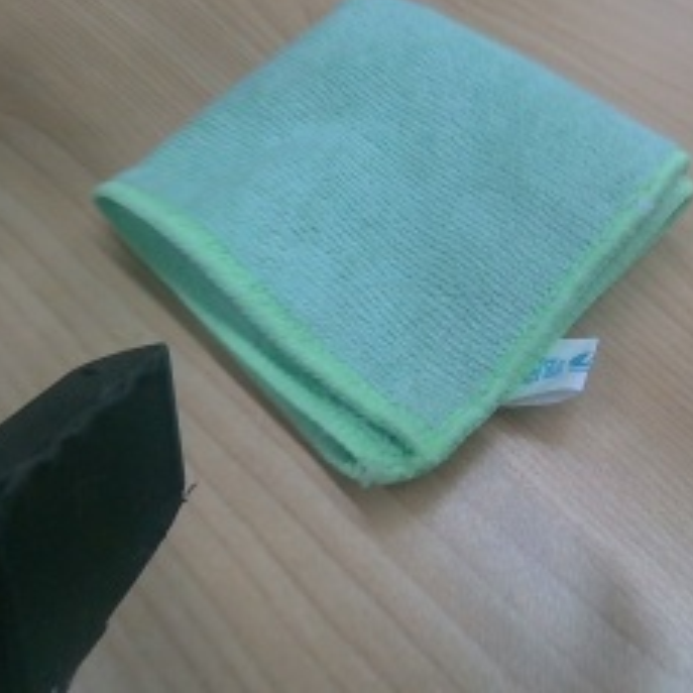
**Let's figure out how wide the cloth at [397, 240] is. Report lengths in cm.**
11.5 cm

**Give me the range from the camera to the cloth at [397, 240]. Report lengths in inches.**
6.6 in

